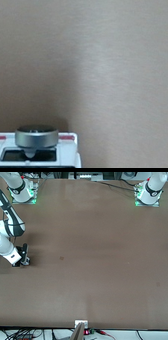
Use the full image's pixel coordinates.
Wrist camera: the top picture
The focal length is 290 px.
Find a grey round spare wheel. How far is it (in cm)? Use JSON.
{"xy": [37, 137], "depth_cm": 13.6}
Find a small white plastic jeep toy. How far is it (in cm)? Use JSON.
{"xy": [30, 160], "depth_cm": 13.3}
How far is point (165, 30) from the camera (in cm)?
17.3
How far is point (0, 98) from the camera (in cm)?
17.6
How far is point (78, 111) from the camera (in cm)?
17.8
